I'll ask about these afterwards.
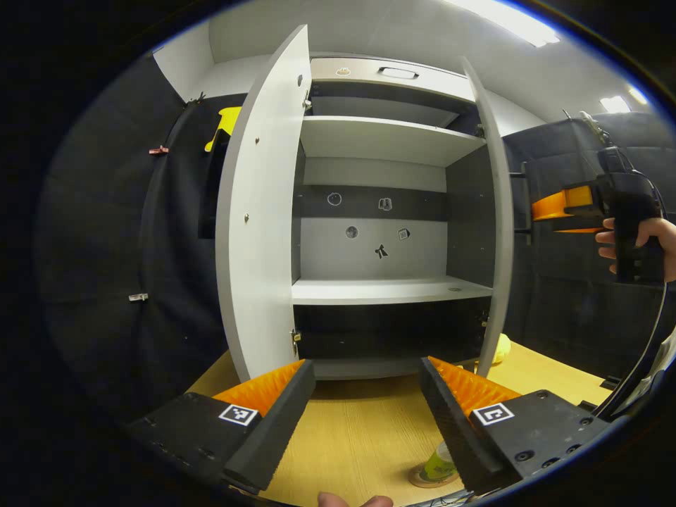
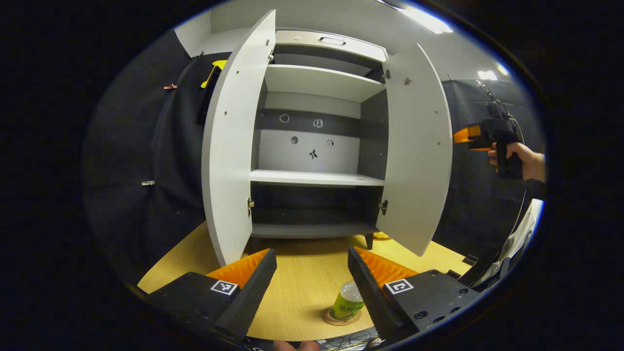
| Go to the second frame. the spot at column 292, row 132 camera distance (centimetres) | 71.0 |
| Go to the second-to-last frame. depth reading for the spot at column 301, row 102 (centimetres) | 38.2 |
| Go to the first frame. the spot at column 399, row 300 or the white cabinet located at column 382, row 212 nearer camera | spot at column 399, row 300 |
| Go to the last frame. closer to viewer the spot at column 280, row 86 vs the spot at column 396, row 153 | spot at column 396, row 153 |
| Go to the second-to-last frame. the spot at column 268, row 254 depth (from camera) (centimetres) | 30.0 |
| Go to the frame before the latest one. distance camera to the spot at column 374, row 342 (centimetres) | 59.5 |
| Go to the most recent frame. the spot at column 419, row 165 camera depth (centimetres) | 36.2 |
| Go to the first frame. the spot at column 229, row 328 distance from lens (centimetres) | 18.2 |
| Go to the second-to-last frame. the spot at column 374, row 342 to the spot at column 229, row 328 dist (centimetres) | 50.6 |
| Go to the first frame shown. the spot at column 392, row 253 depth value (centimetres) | 72.3 |
